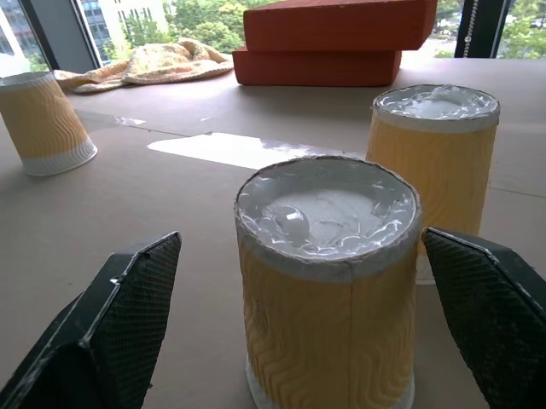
Compute the depth of the point at (274, 138) in camera coordinates.
Around 34.0 centimeters
Report the depth value at the point at (228, 396).
Around 13.2 centimeters
Between the point at (201, 115) and the point at (357, 290), what's closest to the camera?
The point at (357, 290)
What's the depth of the point at (455, 155) in this frame?
Around 14.4 centimeters
If you stretched a string from the point at (201, 115) straight to the point at (357, 290), how long would it be?
Around 38.6 centimeters
which one closer to camera, the point at (235, 63) or the point at (134, 333)?
The point at (134, 333)
Distance, the point at (455, 155) to the point at (134, 333)?
Around 13.9 centimeters
Determine the distance from the point at (235, 63) to the point at (274, 138).
Around 22.2 centimeters
